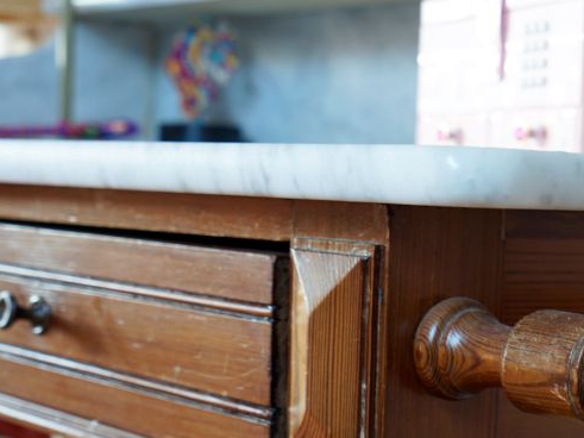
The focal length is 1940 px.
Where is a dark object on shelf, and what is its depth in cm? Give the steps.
Pixel: (201, 132)
Opposite edges: (161, 131), (243, 136)
Apparent size = sqrt((243 - 161)^2 + (136 - 131)^2) = 82 px
True size ≈ 9.0 cm
Depth = focal length * true size / apparent size = 1940 * 9.0 / 82 = 212.9 cm
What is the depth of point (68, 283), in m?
1.417
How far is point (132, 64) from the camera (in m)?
2.445
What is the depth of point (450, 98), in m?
1.531
